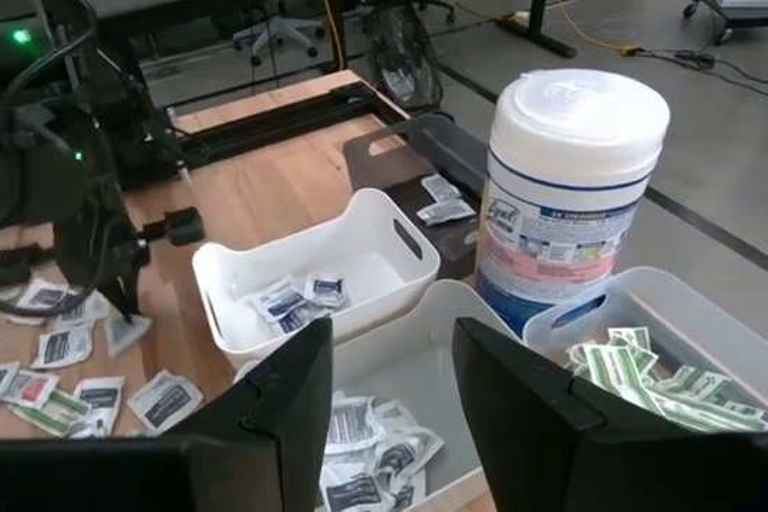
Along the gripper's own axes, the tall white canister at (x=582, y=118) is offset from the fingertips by 13 centimeters to the right, 4 centimeters up and 20 centimeters forward.
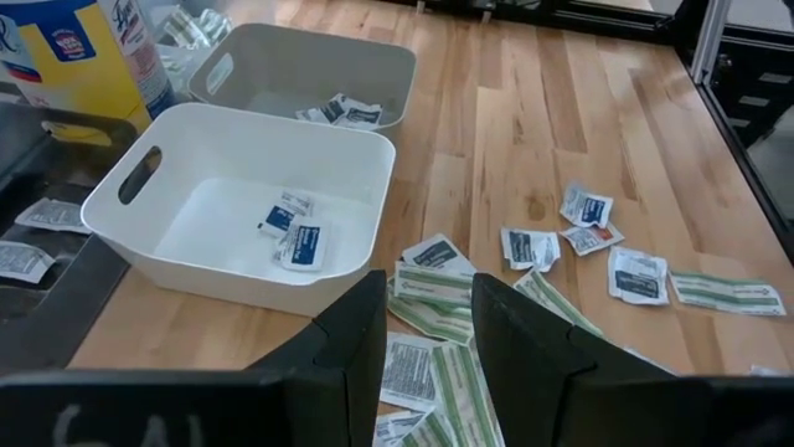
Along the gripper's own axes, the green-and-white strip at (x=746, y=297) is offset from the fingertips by 30 centimeters to the right, 12 centimeters down and 22 centimeters forward.
